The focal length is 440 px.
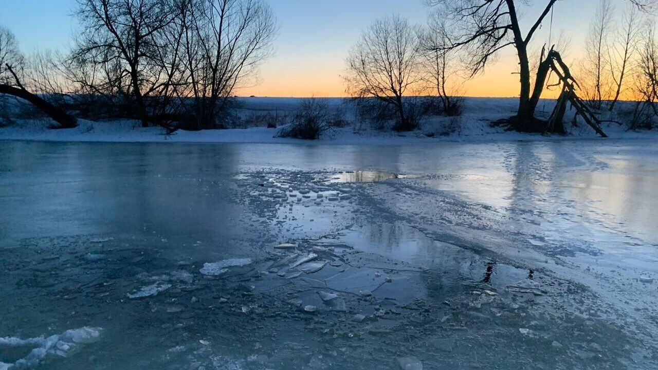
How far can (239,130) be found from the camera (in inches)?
1023

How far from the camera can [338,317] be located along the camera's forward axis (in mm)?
3439

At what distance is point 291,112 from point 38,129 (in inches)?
786

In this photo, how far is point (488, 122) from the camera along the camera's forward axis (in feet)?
96.1

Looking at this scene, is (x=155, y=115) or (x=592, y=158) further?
(x=155, y=115)

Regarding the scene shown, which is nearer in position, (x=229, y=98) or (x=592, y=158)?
(x=592, y=158)

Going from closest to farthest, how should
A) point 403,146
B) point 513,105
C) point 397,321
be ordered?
point 397,321 → point 403,146 → point 513,105

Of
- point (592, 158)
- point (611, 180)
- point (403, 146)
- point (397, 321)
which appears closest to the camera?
point (397, 321)

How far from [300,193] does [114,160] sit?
8.64 meters

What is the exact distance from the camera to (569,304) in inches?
143

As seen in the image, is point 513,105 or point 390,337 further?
point 513,105

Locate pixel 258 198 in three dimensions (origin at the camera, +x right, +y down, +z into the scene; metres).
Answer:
(-1.26, 0.24, 7.86)

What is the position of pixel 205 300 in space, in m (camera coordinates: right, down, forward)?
(-1.05, 0.99, 3.71)

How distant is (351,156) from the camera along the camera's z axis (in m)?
16.3

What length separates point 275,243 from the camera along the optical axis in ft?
17.2

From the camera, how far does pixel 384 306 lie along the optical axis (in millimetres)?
3619

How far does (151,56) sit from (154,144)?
277 inches

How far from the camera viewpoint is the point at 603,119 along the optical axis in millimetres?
29938

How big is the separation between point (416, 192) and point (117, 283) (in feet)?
19.0

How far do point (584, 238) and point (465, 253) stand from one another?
172 centimetres

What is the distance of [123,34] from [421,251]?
25.4 metres

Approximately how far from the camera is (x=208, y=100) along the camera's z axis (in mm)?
28047

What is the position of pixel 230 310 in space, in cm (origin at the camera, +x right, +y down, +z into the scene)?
(-80, 102, 354)
